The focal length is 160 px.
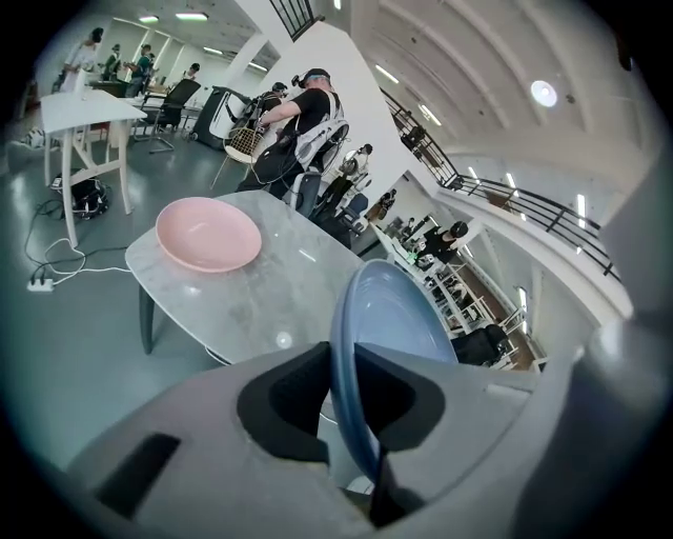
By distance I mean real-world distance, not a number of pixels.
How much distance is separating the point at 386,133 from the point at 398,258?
10.141 ft

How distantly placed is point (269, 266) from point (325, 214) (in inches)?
50.10

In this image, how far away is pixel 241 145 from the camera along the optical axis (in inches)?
62.54

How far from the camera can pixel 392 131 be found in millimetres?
2734

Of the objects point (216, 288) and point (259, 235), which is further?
point (259, 235)

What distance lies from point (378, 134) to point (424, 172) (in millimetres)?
2524

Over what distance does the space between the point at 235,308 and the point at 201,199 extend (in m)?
0.30

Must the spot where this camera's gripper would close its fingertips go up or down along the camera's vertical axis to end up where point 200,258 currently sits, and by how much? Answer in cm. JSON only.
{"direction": "up", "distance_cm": 6.8}

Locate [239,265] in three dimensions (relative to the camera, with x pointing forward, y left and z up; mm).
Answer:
(319, 215, -2)

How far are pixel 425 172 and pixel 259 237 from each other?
5.84 metres

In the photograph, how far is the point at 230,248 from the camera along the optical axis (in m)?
0.35

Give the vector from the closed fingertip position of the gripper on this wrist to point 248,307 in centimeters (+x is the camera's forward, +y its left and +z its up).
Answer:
(18.6, 18.8, -3.5)

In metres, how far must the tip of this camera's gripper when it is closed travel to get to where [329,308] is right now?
0.35

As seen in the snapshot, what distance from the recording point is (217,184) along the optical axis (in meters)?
1.56

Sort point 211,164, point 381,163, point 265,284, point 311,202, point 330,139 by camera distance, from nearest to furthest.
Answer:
point 265,284, point 330,139, point 311,202, point 211,164, point 381,163

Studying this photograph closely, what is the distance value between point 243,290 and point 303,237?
0.35m

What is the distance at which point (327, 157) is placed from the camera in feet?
3.73

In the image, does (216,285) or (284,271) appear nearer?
(216,285)

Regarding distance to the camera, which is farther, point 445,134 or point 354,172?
point 445,134

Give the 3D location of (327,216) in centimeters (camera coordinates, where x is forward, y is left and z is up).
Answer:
(156.2, 9.1, 49.3)

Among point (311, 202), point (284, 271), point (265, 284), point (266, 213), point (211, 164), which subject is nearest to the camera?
point (265, 284)

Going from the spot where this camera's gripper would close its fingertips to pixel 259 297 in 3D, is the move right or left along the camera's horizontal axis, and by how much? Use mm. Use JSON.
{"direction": "left", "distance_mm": 179}

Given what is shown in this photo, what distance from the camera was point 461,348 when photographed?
1.24 meters

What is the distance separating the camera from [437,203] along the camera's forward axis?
4.87 meters

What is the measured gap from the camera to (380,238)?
62.54 inches

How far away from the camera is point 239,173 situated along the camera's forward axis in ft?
6.70

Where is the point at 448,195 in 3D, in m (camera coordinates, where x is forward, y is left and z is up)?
(4.121, -3.490, 2.179)
